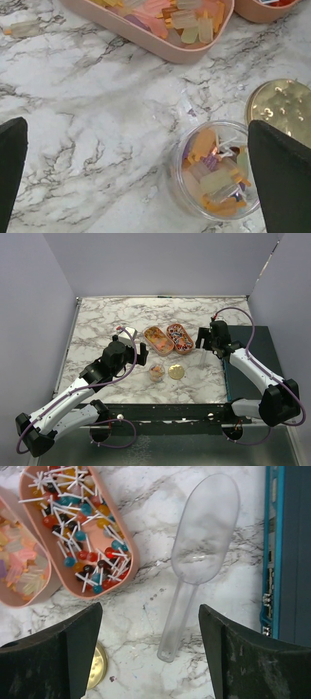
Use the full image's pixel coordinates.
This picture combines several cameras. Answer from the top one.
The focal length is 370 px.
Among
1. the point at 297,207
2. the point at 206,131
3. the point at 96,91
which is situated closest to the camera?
the point at 297,207

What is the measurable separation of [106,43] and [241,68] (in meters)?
0.148

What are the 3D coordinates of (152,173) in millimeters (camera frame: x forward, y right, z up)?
(364, -3, -54)

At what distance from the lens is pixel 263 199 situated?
13.3cm

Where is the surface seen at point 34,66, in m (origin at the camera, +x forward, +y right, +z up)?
(0.371, -0.122, 0.050)

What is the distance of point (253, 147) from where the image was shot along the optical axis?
5.63 inches

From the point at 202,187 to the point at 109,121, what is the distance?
0.112 m

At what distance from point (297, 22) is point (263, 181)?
0.346 meters

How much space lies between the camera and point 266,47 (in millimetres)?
412

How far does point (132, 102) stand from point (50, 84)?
0.083m

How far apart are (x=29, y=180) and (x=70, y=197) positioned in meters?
0.041

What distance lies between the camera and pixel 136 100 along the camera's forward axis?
378mm

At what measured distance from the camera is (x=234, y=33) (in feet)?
1.347

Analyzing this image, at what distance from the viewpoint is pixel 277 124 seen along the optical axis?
0.381 m

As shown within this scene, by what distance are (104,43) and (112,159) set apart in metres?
0.120

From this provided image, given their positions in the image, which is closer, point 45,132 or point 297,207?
point 297,207

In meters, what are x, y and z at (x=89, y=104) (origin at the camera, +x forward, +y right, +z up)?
(0.370, -0.065, 0.012)

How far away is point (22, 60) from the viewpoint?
37.0 centimetres

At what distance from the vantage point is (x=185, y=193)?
31.2cm

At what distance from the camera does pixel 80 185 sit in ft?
1.157

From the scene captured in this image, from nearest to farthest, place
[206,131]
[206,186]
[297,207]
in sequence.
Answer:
[297,207], [206,186], [206,131]

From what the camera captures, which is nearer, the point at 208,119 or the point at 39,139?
the point at 39,139

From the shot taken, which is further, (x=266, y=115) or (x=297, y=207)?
(x=266, y=115)
